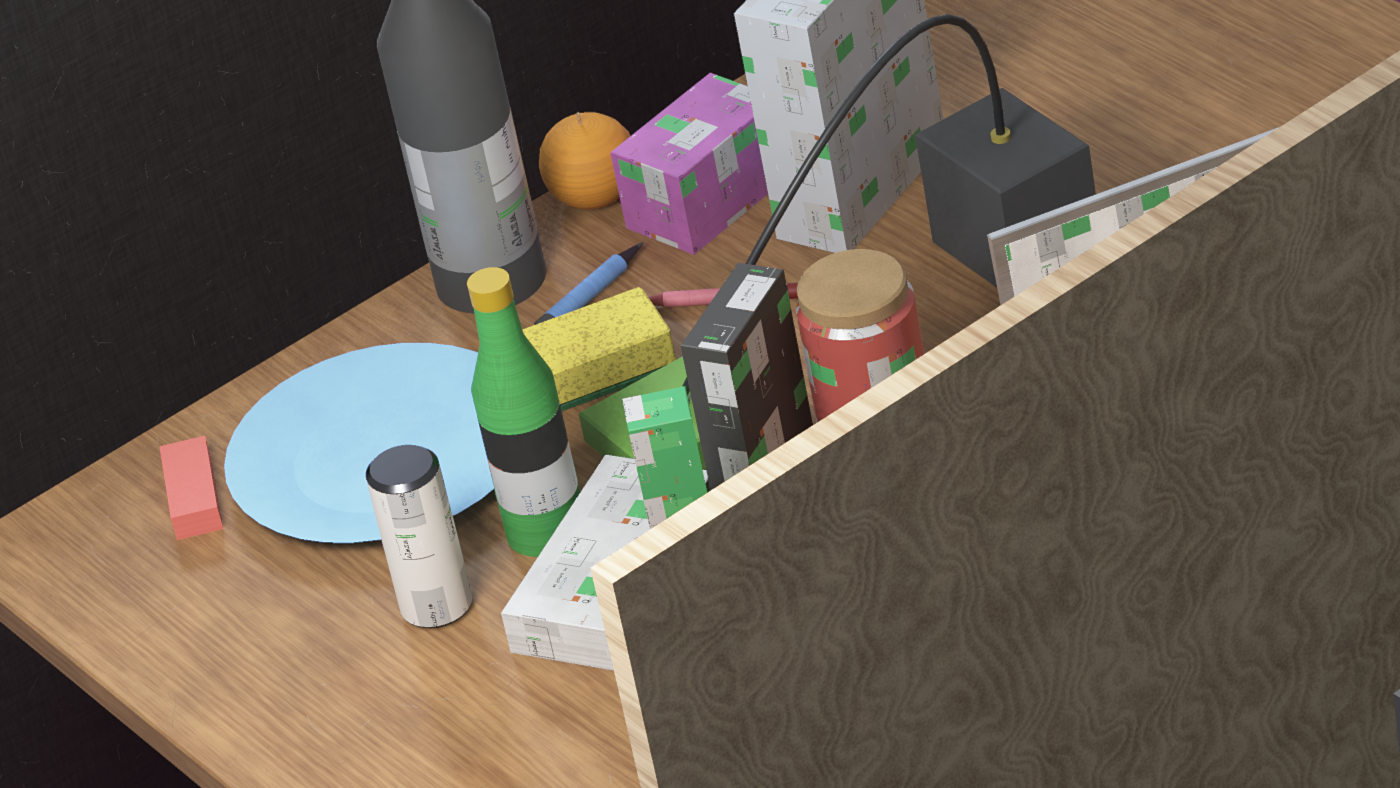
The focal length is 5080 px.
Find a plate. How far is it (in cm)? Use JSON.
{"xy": [346, 425], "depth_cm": 384.6}
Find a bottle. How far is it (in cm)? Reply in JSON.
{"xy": [519, 420], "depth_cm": 361.4}
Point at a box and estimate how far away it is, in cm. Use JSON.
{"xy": [692, 166], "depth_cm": 391.5}
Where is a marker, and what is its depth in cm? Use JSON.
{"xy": [592, 284], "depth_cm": 391.9}
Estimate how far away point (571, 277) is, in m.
3.955
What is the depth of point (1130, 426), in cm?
303.3
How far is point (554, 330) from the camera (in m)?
3.840
